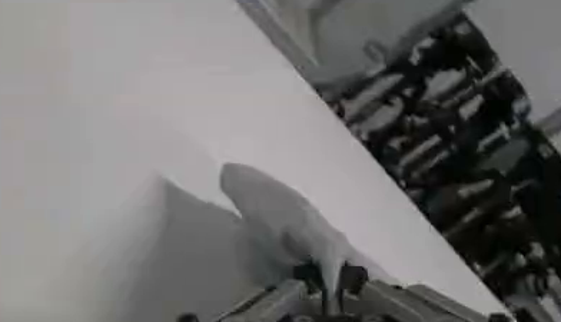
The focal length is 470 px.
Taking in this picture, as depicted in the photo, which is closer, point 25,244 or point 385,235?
point 25,244

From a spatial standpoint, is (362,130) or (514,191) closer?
(362,130)

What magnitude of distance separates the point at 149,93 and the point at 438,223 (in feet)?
4.426

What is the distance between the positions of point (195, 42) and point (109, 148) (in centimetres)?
19.5

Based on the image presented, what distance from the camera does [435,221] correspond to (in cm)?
153.0

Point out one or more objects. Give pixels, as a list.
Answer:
- grey fabric (285, 221)

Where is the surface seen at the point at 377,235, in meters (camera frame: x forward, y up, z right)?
(0.514, -0.081, 0.106)

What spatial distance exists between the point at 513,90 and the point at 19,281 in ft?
4.349

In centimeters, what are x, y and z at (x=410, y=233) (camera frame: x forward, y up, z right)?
(62.2, -9.7, 17.3)

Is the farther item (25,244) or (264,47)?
(264,47)

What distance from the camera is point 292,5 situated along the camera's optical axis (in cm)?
118.7

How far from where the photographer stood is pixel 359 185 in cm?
56.6

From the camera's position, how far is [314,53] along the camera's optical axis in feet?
3.562

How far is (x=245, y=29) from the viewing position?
0.556 meters

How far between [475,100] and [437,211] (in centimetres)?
42.3

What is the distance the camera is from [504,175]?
1471mm

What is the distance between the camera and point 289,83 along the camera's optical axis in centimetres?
57.2

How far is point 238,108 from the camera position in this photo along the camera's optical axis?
41.4 centimetres
